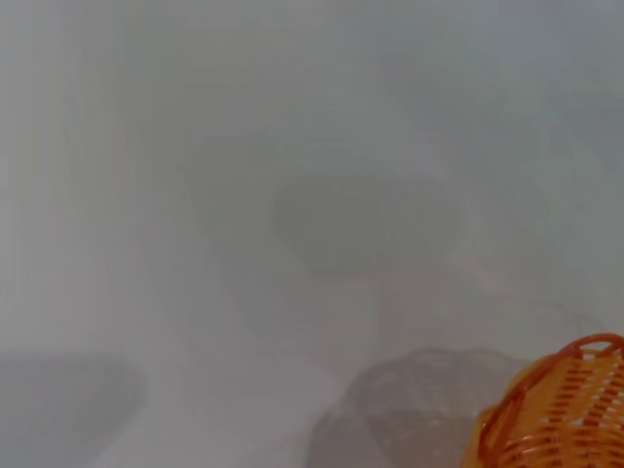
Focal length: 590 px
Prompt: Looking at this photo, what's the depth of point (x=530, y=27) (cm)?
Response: 42.1 centimetres.

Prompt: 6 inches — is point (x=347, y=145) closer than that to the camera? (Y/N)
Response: N.

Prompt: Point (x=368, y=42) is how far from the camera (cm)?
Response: 34.9 centimetres.

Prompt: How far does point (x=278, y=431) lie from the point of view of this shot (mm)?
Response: 225 millimetres.

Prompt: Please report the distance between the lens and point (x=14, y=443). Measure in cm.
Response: 19.1 centimetres.

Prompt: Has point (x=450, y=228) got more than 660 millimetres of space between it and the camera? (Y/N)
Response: N.

